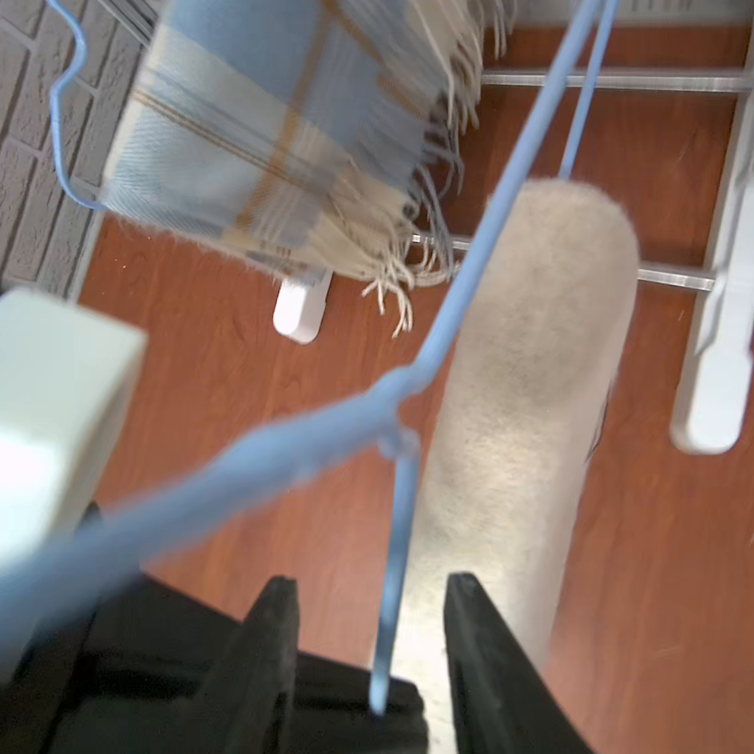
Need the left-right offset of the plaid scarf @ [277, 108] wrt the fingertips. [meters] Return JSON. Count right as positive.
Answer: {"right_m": -0.061}
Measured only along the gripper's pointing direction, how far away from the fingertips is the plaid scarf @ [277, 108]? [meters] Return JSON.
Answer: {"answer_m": 0.237}
